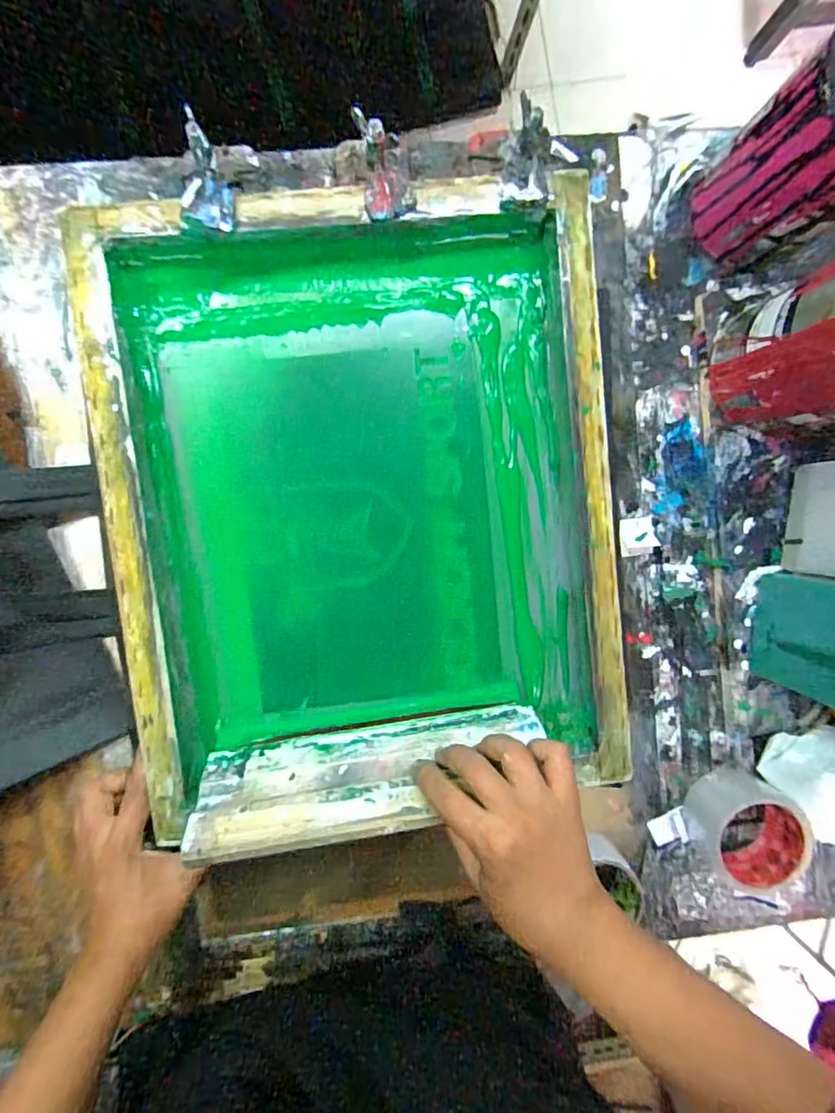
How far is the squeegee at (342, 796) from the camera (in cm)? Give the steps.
Edges: (198, 796), (545, 734)
Real size ≈ 27.4 cm
Size in pixels = √((545 - 198)² + (796 - 734)²) = 352 px
Focal length ≈ 530 px
Depth = focal length × real size / size in pixels = 530 × 27.4 / 352 = 41.3 cm
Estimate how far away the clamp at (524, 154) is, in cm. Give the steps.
Edges: (526, 92), (518, 203)
Real size ≈ 8.1 cm
Size in pixels = √((526 - 518)² + (203 - 92)²) = 111 px
Depth = focal length × real size / size in pixels = 530 × 8.1 / 111 = 38.7 cm
